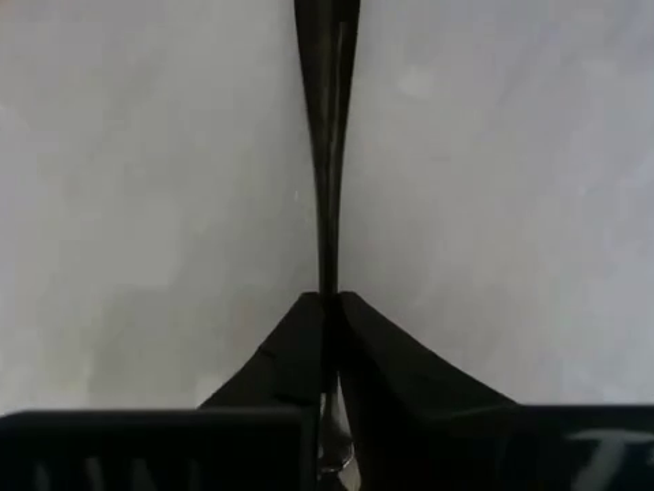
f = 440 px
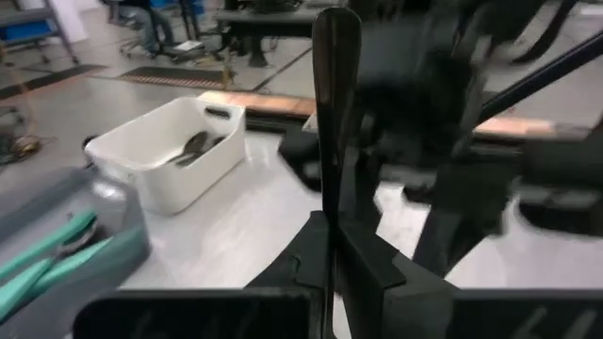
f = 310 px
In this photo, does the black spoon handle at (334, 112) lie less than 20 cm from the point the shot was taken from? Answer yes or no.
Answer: Yes.
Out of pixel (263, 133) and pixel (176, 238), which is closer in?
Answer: Pixel (176, 238).
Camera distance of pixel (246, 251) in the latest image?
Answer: Approximately 34.9 cm.
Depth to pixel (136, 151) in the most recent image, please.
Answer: Approximately 45.4 cm.
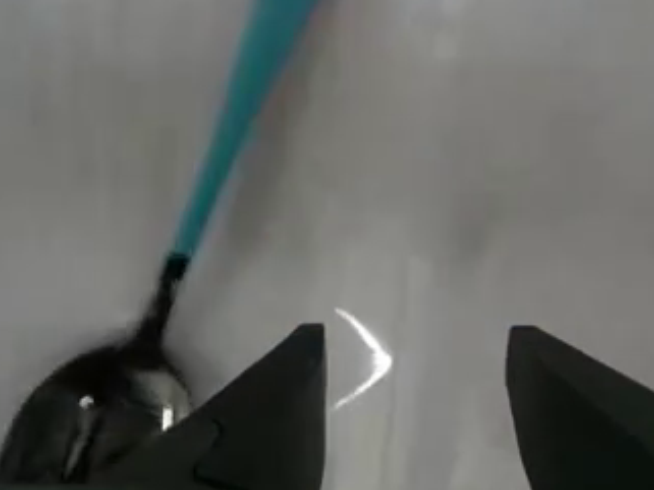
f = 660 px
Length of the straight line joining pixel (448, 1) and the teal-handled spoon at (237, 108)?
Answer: Approximately 4.2 cm.
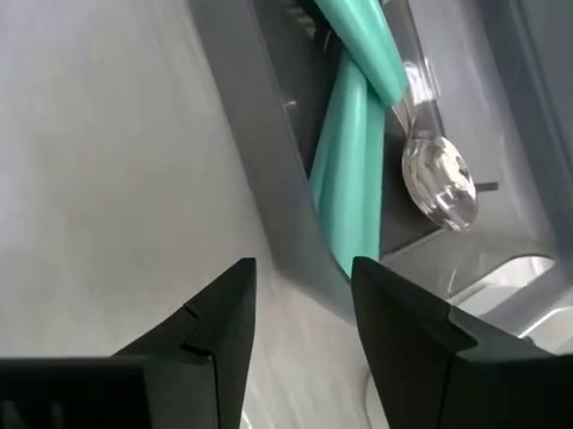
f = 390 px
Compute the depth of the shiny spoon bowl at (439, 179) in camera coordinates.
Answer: Approximately 19.7 cm.
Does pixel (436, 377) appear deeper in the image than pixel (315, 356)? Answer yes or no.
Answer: No.
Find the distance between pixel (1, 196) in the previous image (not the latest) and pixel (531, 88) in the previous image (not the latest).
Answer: Approximately 9.9 cm.
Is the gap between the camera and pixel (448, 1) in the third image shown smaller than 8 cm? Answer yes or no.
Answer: No.
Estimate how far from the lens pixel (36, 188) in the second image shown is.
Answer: Approximately 36.1 cm.
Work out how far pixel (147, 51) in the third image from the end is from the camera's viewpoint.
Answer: Approximately 436.0 cm.
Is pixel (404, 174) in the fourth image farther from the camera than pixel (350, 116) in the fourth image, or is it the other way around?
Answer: Pixel (404, 174) in the fourth image.
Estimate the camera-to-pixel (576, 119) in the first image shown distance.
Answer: Approximately 9.6 cm.
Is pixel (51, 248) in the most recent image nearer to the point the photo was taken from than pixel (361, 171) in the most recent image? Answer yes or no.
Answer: Yes.
